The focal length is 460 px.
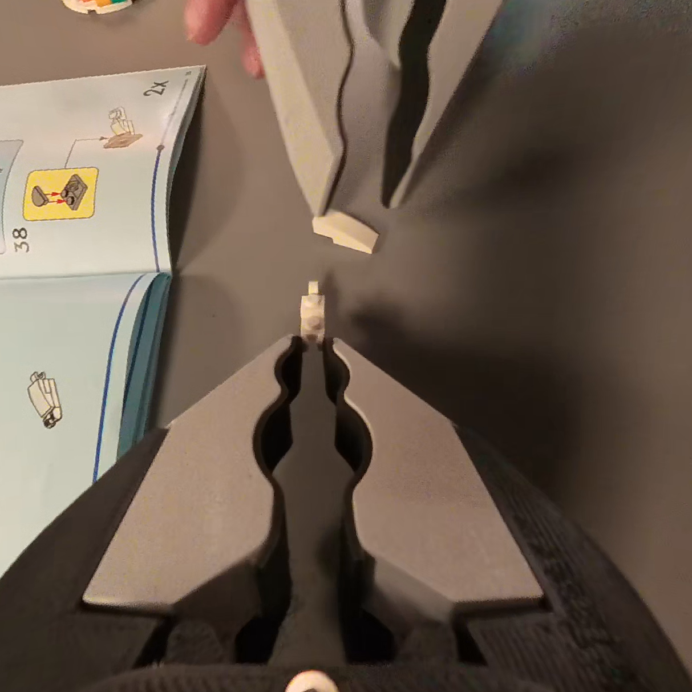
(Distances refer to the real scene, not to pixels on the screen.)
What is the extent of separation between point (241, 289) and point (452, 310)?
8.0 cm

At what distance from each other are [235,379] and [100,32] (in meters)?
0.250

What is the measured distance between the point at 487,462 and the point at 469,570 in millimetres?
25

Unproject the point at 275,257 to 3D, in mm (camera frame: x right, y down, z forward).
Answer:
(-29, -34, 185)

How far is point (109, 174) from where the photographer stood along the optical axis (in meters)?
0.187

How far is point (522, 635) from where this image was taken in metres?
0.058

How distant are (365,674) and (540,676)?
0.072 feet

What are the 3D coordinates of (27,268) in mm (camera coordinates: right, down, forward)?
(-131, -31, 184)

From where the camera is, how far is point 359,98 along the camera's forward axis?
0.219m

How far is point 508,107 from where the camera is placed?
0.689 ft

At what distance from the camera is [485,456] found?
0.294ft

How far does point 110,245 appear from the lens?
0.182 metres

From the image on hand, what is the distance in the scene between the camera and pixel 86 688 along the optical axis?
4.8 centimetres

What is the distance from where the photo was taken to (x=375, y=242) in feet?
0.599

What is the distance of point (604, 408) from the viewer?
151mm

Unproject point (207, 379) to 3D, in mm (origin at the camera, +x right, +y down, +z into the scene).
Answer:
(-51, 13, 164)

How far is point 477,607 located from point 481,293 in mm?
127
